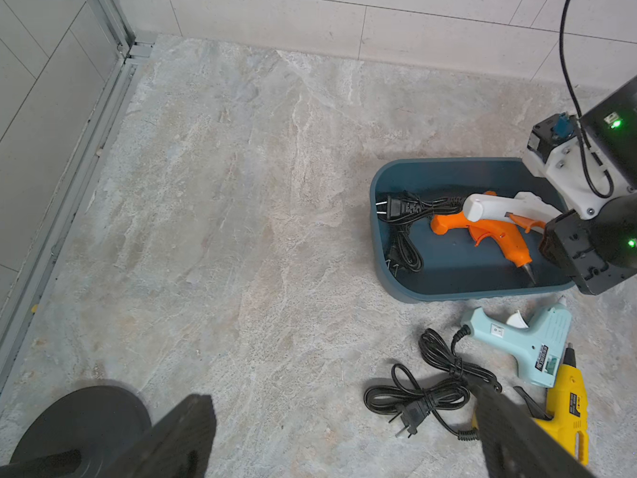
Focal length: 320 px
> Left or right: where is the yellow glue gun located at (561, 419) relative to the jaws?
Pretty sure it's right.
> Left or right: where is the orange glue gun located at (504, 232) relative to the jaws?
Pretty sure it's right.
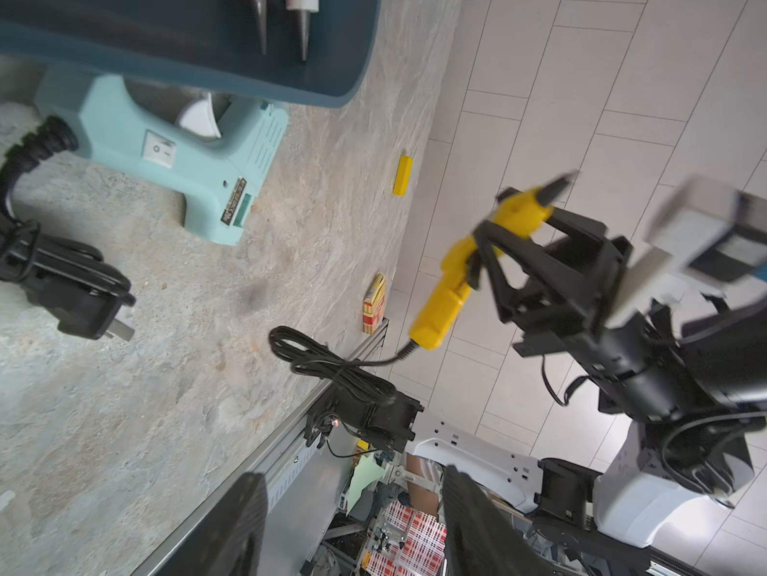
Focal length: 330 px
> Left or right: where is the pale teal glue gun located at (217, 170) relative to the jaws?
Pretty sure it's left.
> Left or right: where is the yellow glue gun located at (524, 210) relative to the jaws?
Pretty sure it's right.
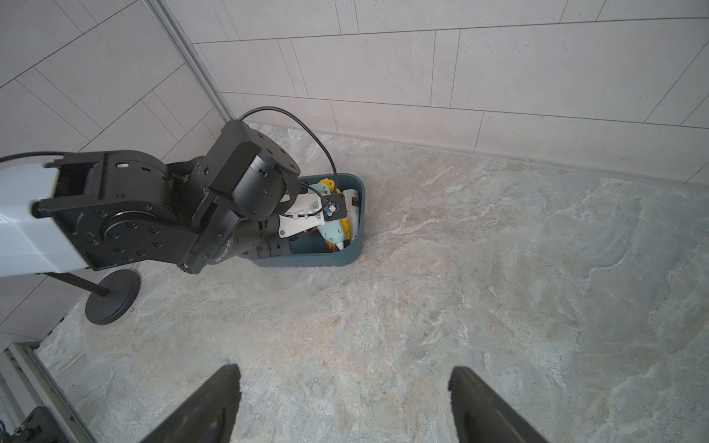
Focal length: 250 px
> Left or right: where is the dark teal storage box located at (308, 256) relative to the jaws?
Pretty sure it's left.
